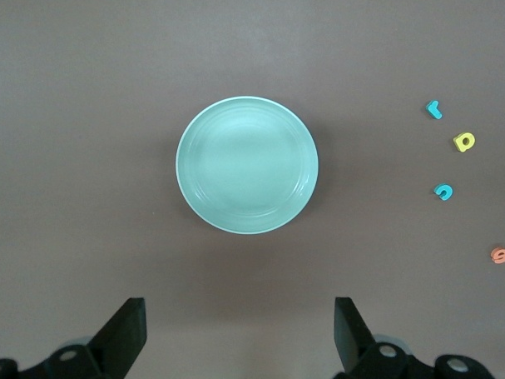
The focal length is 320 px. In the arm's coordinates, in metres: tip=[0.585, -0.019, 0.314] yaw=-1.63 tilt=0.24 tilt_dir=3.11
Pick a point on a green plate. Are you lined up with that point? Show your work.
Green plate: pixel (246, 162)
Spot straight below the gripper: (251, 155)
Offset right in the image: about -0.007 m
Offset up in the image: about -0.009 m
Image right, in the arm's axes = (cos(yaw), sin(yaw)) = (cos(-1.63), sin(-1.63)) = (-0.059, -0.998)
Image up, in the arm's axes = (-sin(yaw), cos(yaw)) = (0.998, -0.059)
Move = offset right * image right + offset up * image up = -0.007 * (-0.059, -0.998) + (-0.009) * (0.998, -0.059) = (-0.009, 0.008) m
Goal = tip + move = (0.585, -0.019) + (-0.009, 0.008) = (0.576, -0.011) m
Length of the move = sqrt((-0.009)^2 + 0.008^2) = 0.012 m
Lined up (within 0.02 m)? 0.012 < 0.02, so yes
